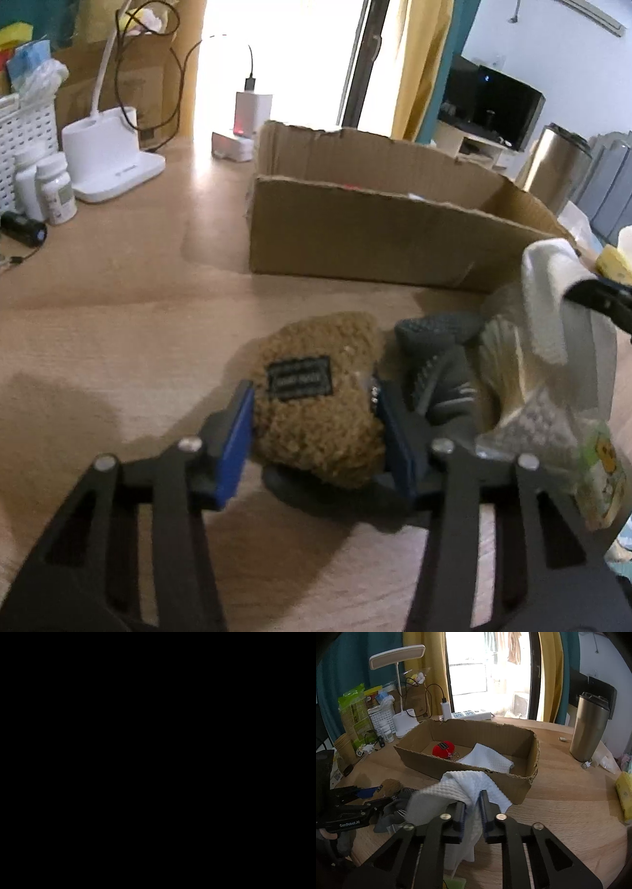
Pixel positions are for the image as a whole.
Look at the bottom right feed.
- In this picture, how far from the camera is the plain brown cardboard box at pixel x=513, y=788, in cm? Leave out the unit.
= 14.1
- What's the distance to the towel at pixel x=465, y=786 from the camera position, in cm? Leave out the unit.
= 10.9
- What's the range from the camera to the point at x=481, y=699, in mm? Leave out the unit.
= 1939
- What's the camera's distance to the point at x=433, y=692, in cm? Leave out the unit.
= 51.2
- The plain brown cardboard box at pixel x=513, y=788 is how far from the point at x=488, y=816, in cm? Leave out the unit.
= 7.6
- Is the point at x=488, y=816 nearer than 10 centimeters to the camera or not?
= Yes
